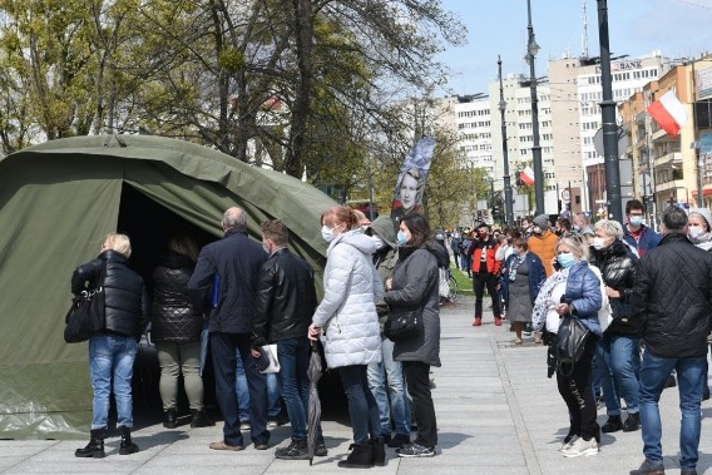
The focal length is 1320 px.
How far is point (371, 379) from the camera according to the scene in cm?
1034

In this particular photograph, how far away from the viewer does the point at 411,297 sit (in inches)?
401

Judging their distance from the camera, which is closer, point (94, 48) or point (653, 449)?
point (653, 449)

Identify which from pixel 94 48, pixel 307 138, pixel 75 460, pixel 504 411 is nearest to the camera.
pixel 75 460

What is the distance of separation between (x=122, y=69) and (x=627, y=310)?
806 inches

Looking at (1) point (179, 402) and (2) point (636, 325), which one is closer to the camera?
(2) point (636, 325)

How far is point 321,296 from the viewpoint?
1284 centimetres

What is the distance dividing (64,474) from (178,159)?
343cm

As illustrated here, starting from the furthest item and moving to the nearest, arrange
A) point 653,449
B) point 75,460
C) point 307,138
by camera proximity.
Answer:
point 307,138, point 75,460, point 653,449

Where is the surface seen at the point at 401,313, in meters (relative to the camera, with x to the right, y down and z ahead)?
(0.36, 0.60, 10.29)

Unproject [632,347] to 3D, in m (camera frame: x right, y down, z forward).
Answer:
(2.37, 0.95, 11.27)

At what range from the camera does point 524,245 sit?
2190 centimetres

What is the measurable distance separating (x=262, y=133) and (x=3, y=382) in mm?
18159

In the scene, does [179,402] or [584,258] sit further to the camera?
[179,402]

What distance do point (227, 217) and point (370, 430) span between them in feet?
7.73

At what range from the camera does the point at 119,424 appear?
36.2ft

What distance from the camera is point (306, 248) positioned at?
12741 millimetres

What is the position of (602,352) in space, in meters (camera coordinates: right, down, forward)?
(2.21, 1.03, 11.76)

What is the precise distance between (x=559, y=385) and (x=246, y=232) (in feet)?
10.3

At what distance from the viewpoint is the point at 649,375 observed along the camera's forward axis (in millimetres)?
9207

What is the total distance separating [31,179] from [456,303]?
21153 mm

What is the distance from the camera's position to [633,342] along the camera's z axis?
11.3 m

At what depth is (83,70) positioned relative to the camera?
40021 mm
